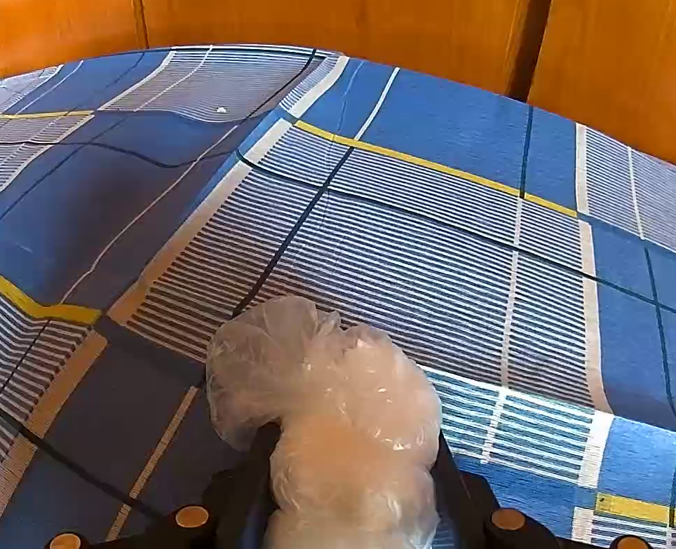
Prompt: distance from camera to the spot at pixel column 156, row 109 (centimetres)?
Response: About 27.2 cm

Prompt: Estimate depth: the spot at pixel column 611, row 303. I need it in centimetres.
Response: About 16.6 cm

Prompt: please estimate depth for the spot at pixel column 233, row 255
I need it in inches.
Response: About 6.7 in

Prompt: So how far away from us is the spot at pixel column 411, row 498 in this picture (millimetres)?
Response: About 81 mm

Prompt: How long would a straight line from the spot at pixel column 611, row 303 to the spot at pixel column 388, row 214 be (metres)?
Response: About 0.110 m

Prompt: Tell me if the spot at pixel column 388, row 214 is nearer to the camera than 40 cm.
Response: Yes

